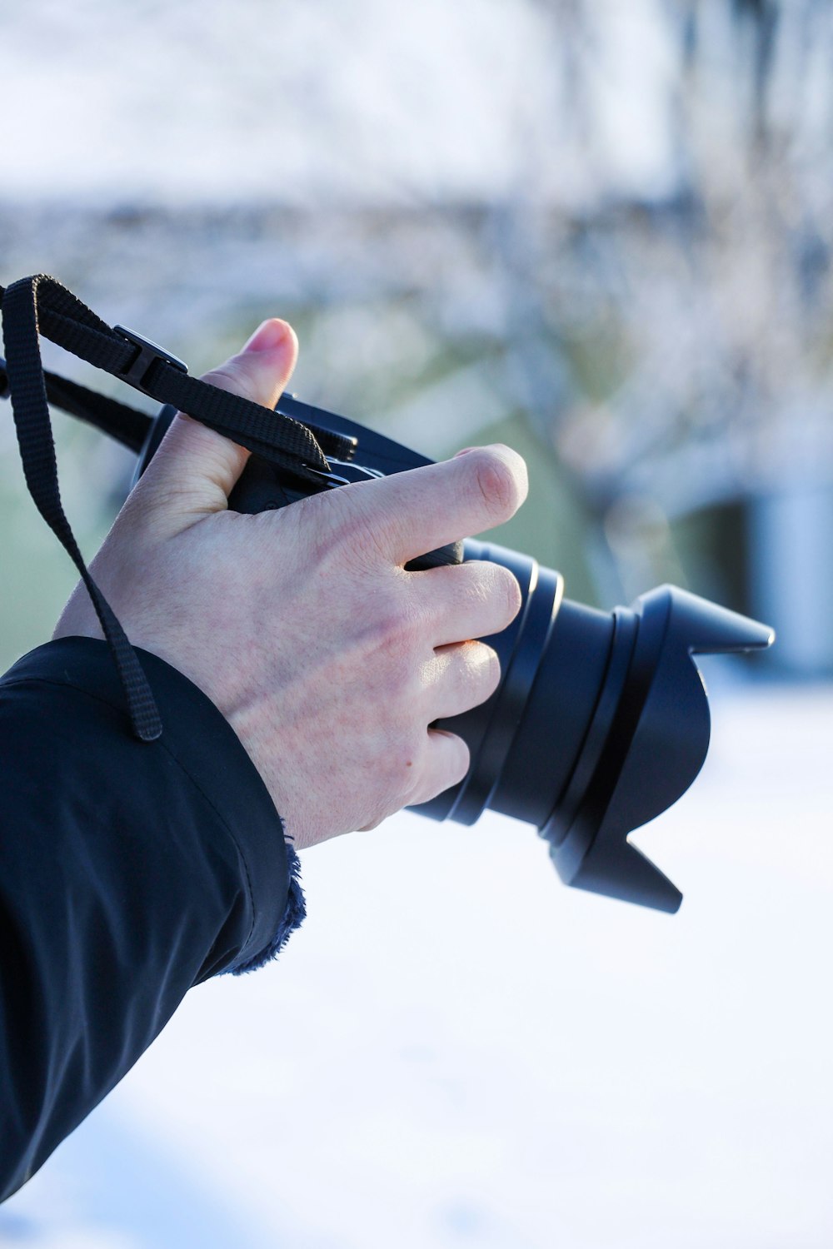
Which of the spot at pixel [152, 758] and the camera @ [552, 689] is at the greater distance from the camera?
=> camera @ [552, 689]
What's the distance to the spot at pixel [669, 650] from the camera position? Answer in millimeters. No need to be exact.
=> 461
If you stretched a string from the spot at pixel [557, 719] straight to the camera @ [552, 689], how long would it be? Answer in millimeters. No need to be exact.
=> 8
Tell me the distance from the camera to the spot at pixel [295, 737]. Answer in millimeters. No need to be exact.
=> 395
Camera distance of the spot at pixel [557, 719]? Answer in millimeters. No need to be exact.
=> 465
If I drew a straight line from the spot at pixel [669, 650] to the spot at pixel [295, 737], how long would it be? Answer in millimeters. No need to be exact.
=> 120
